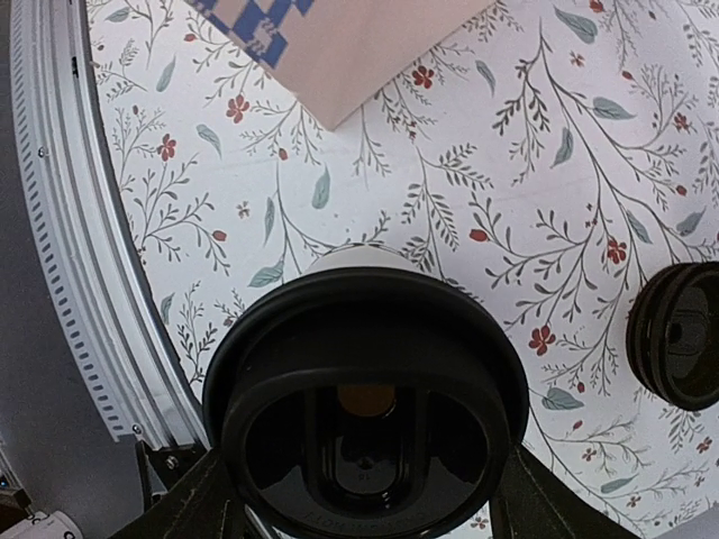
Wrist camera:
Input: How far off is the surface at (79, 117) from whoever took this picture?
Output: 256 millimetres
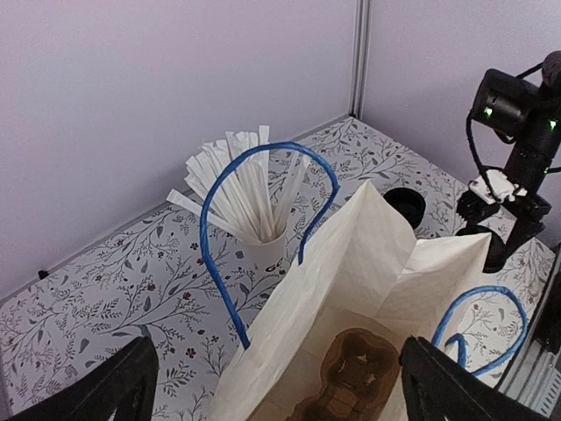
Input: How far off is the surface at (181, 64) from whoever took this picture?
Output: 508 millimetres
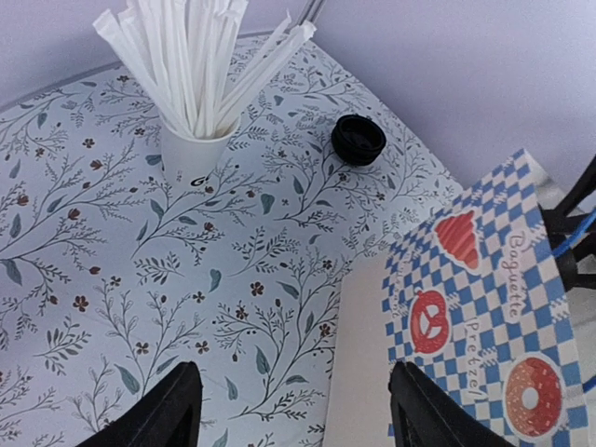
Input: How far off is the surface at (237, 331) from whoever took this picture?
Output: 323 millimetres
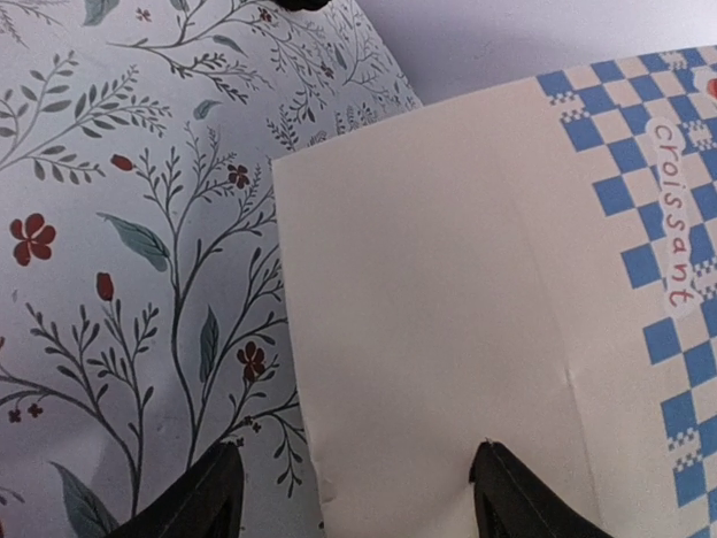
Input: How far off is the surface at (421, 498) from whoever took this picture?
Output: 97 millimetres
